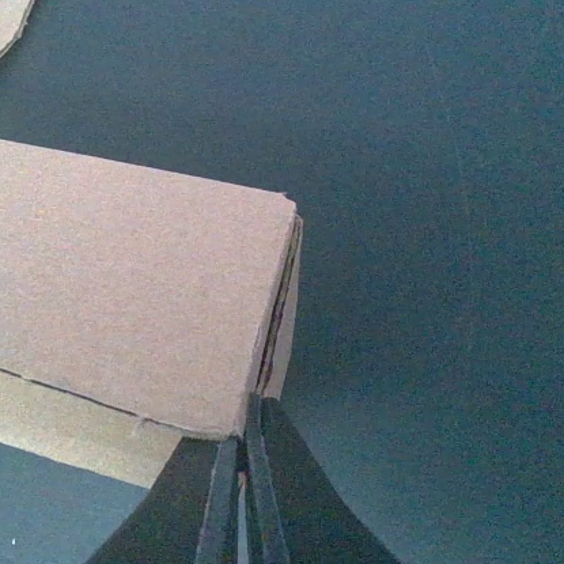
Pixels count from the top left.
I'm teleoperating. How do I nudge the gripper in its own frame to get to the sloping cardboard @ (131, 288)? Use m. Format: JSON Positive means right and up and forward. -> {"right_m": -0.021, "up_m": 0.020, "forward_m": 0.013}
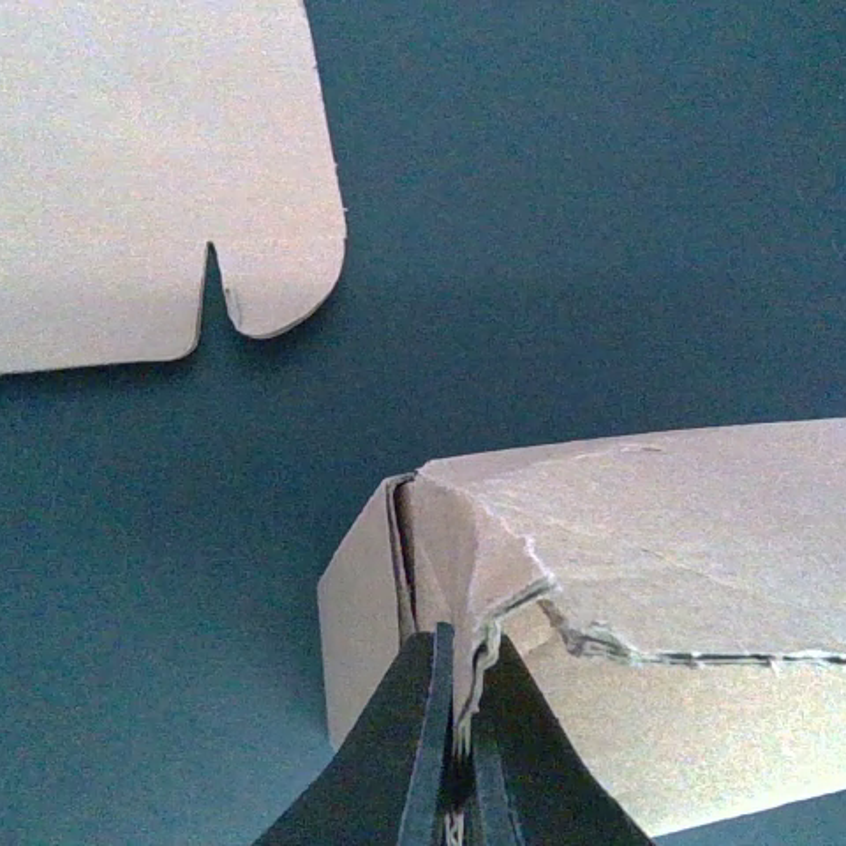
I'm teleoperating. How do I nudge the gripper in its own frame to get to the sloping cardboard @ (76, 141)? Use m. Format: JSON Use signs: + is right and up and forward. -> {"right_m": -0.166, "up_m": 0.056, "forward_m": 0.245}
